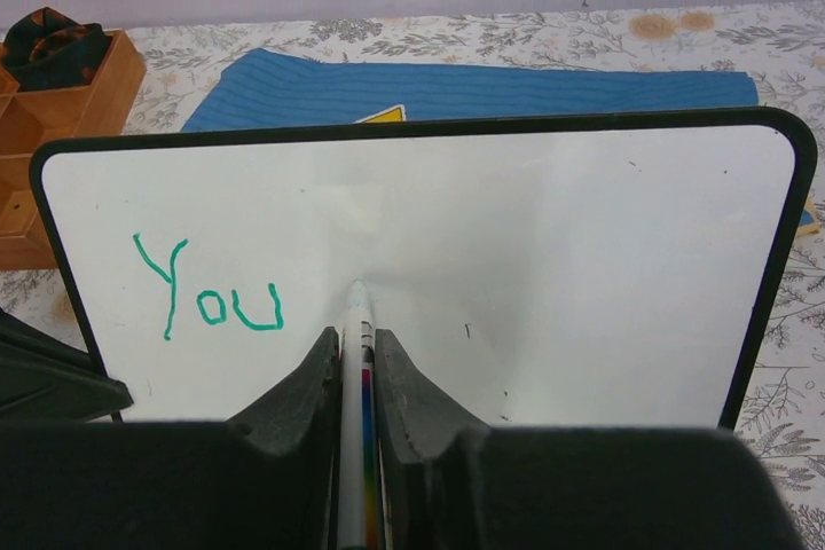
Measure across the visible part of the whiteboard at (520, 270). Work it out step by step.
Real size ~ 29.8 cm
Edges: (63, 270), (780, 270)
Size in pixels = 780 - 63 = 717 px
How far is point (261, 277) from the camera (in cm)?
21.1
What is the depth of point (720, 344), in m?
0.187
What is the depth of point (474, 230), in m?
0.182
